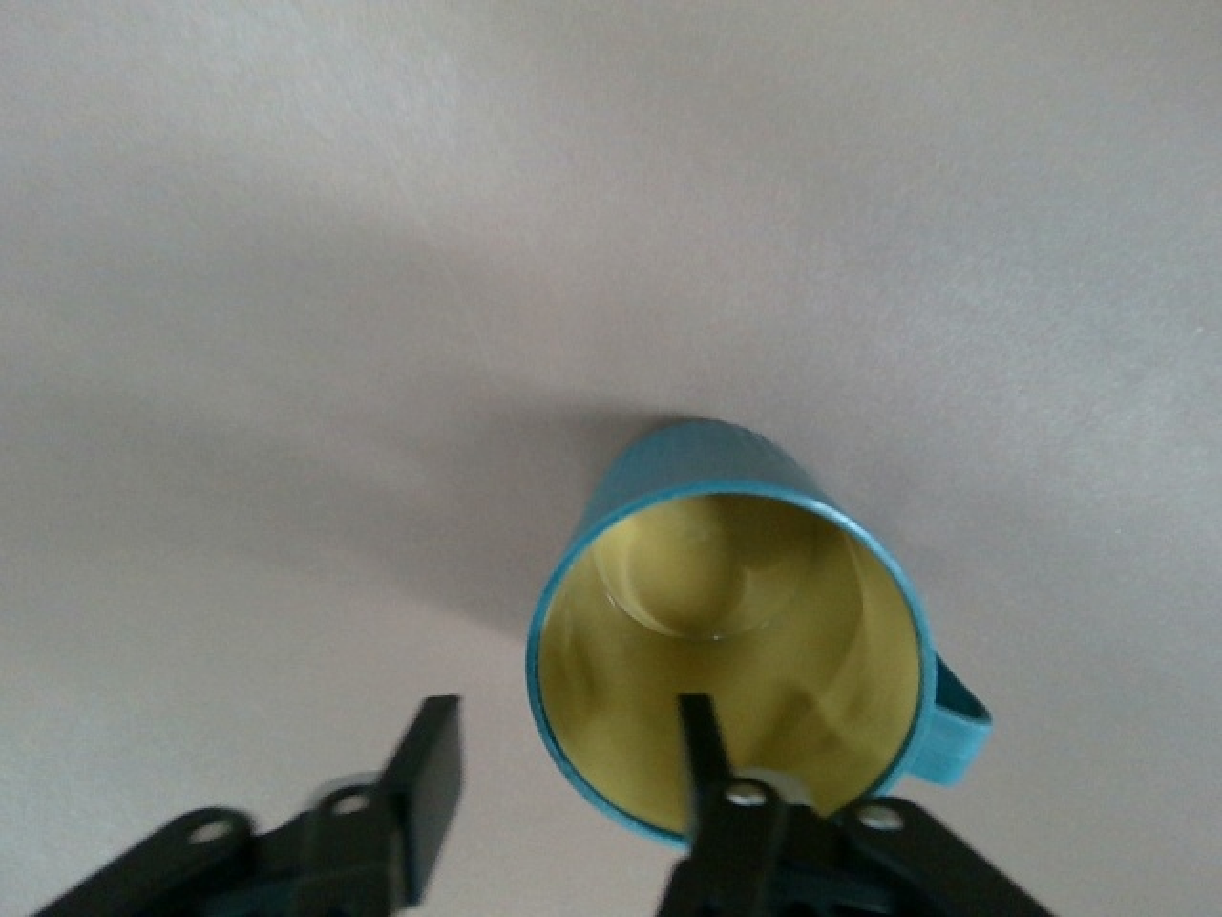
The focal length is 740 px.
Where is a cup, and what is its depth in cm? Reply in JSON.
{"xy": [711, 574], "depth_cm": 23.0}
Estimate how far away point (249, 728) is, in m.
0.264
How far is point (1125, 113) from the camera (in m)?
0.209
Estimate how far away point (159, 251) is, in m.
0.230
